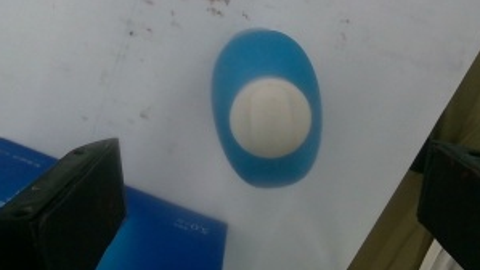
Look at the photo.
Let's figure out how wide the cap near (268, 118) is.
3.1cm.
Looking at this photo, what's the depth of the cap near (268, 118)?
13.2cm.
